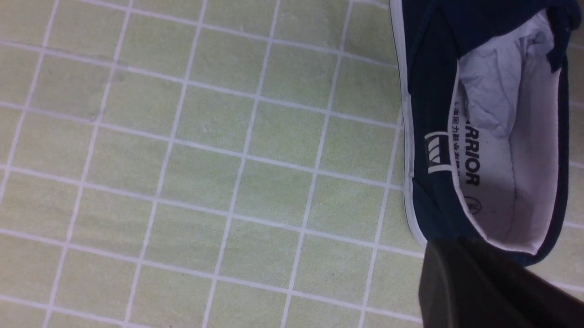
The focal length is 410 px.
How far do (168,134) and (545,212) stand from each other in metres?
0.234

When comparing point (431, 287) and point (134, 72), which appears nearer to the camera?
point (431, 287)

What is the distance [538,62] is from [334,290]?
0.184m

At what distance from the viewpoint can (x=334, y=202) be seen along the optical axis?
27.7 centimetres

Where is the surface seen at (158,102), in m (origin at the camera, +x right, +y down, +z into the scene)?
(-0.094, -0.046, 0.284)

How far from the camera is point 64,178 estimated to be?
27.6 cm

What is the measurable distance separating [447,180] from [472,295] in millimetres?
130

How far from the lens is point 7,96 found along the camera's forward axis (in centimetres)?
28.2

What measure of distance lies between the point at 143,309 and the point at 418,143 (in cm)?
20.0

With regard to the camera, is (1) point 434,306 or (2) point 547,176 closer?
(1) point 434,306

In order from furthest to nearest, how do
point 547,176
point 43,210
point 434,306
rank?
1. point 43,210
2. point 547,176
3. point 434,306

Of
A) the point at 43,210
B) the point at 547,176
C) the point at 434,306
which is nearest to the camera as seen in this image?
the point at 434,306

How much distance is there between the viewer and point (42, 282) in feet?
0.875

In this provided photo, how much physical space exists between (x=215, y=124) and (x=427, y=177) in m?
0.143

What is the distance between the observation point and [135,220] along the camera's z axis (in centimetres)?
27.3

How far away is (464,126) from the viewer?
0.267m

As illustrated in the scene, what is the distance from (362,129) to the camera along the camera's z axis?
28.4cm

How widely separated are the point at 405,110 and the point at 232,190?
126mm

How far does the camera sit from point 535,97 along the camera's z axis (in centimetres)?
24.1

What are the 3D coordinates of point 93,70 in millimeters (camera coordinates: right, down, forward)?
(-139, -68, 286)

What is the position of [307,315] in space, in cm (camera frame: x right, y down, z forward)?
(0.8, 9.5, 26.6)

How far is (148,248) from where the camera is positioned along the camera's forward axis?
0.271 m

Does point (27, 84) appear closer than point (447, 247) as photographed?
No
